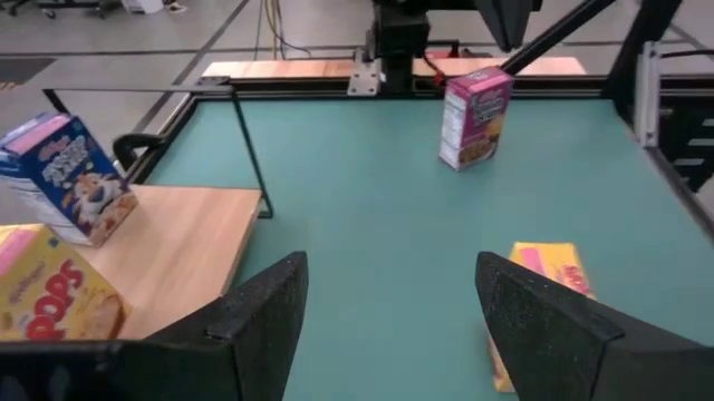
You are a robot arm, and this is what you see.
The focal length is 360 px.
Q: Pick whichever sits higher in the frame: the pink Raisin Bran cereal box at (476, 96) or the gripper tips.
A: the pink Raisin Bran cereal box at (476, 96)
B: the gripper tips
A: A
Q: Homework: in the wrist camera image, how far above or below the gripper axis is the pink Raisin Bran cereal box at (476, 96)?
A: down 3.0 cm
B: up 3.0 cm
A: B
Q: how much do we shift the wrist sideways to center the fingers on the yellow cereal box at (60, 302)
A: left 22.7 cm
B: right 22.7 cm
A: A
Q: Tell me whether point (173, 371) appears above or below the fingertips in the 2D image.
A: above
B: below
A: B
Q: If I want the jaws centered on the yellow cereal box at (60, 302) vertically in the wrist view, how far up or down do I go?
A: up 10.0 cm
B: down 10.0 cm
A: B
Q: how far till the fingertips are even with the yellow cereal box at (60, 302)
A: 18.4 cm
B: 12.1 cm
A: B
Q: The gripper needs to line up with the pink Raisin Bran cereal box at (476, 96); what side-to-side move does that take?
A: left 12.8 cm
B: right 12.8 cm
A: B
